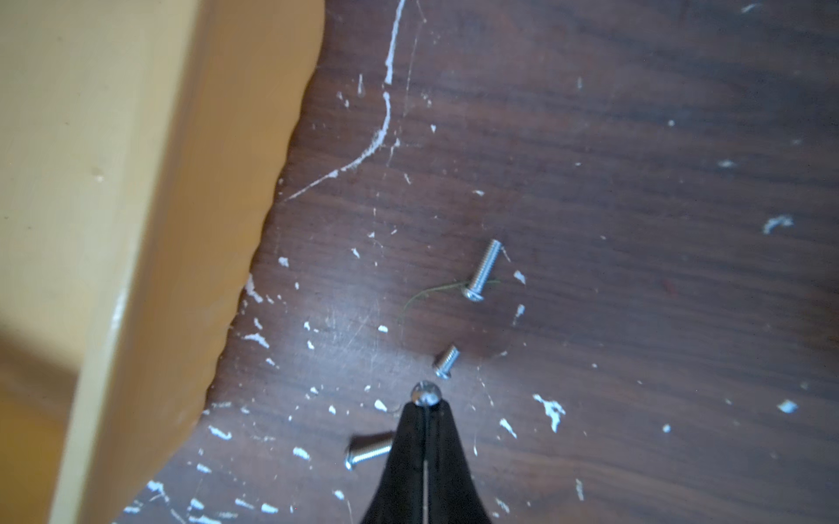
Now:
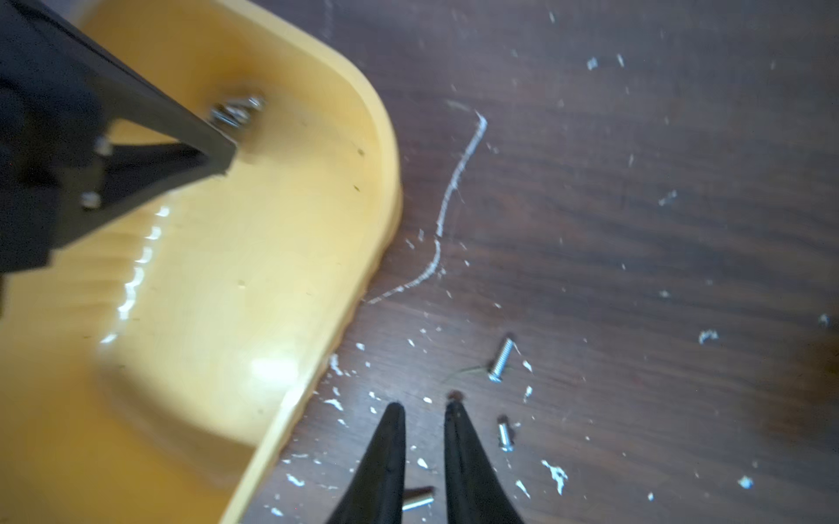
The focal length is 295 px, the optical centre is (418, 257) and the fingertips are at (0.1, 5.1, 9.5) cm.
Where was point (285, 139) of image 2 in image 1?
out of view
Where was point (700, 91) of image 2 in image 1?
out of view
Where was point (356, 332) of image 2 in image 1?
[276, 242]
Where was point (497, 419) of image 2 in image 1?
[477, 348]
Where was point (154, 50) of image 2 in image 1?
out of view
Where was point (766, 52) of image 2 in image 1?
out of view
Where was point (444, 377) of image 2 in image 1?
[404, 298]
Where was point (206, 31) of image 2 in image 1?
out of view
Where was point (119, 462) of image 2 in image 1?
out of view
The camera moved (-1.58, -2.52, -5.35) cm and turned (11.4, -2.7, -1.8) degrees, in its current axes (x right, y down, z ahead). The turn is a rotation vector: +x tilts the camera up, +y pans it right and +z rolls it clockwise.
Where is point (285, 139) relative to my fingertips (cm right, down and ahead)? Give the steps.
Match in image 1: out of view, so can't triangulate
Depth by eye ≈ 18.1 cm
Right of the camera ≈ -8.2 cm
Down from the camera ≈ -6.8 cm
Offset = (right, down, depth) - fingertips = (-8.2, -6.8, 18.1) - (0.1, 5.1, 9.5) = (-8.3, -11.9, 8.6) cm
Between the fingers? no
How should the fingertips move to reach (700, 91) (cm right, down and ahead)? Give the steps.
Match in image 1: out of view, so can't triangulate
Depth by eye ≈ 15.4 cm
Right of the camera ≈ 14.8 cm
Down from the camera ≈ -8.1 cm
Offset = (right, down, depth) - fingertips = (14.8, -8.1, 15.4) - (0.1, 5.1, 9.5) = (14.7, -13.2, 5.9) cm
Between the fingers? no
